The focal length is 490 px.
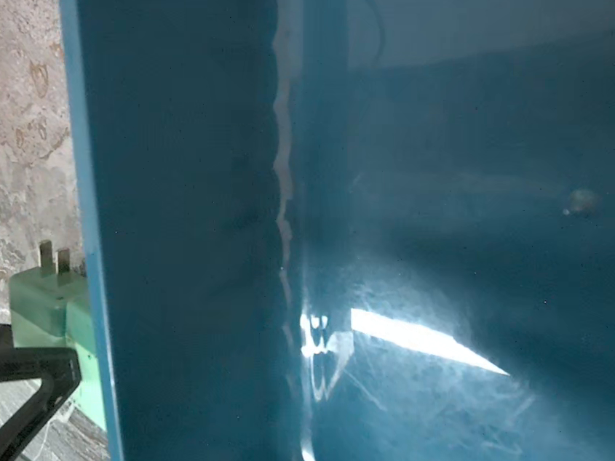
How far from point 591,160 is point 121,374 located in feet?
0.346

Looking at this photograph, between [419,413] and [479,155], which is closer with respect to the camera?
[479,155]

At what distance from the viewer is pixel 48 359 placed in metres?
0.158

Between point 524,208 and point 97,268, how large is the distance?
94 millimetres

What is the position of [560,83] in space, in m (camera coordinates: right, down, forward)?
(0.049, -0.028, 0.112)

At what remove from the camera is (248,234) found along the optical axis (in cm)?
13.4

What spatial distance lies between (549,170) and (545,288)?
24 mm

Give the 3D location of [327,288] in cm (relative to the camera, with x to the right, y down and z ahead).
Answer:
(0.4, 1.6, 14.7)

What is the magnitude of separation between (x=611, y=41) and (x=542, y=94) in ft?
0.044

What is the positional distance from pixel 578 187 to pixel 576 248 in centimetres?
1.2

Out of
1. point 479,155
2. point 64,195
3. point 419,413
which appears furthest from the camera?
point 64,195

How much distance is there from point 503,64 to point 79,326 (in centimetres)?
15.6

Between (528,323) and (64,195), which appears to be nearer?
(528,323)

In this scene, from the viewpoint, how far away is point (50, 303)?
180mm

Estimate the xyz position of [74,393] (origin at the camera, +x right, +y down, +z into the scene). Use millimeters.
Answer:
(-92, 60, 179)

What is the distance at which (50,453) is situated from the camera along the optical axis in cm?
25.7

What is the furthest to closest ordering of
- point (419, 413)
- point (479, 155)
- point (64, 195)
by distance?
point (64, 195) > point (419, 413) > point (479, 155)

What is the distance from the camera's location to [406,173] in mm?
130

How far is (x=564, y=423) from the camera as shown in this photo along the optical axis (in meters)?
0.125

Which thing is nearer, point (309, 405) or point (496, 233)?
point (496, 233)

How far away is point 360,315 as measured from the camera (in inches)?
5.68

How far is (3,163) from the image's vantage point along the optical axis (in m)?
0.227

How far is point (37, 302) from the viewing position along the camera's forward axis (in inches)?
7.24
